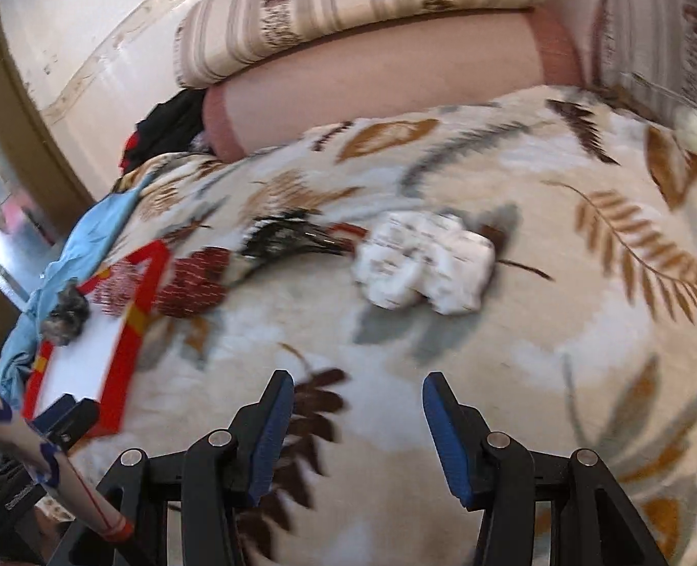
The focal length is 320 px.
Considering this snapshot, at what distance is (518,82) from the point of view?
0.417m

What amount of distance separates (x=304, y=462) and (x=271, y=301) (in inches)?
5.47

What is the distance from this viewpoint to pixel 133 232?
1.681 ft

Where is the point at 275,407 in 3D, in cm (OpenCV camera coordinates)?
(-2.4, 4.0, 9.4)

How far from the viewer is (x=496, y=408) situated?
140 millimetres

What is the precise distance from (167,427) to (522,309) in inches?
10.50

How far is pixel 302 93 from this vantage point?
0.515m

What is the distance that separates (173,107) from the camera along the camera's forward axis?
2.227ft

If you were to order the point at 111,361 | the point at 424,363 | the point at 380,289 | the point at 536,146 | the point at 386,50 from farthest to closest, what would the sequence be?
1. the point at 386,50
2. the point at 536,146
3. the point at 111,361
4. the point at 380,289
5. the point at 424,363

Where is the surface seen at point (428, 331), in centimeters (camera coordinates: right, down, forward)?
(5.0, 3.0, 19.0)

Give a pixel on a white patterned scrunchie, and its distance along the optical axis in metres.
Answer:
(424, 261), 0.192 metres

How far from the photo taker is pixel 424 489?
0.407ft

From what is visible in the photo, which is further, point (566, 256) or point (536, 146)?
point (536, 146)

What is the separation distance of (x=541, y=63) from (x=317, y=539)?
2.284 feet

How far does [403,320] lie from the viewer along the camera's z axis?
20.2 centimetres

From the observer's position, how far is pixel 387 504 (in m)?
0.124

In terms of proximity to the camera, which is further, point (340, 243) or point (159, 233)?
point (159, 233)

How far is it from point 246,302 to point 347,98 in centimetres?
44.0
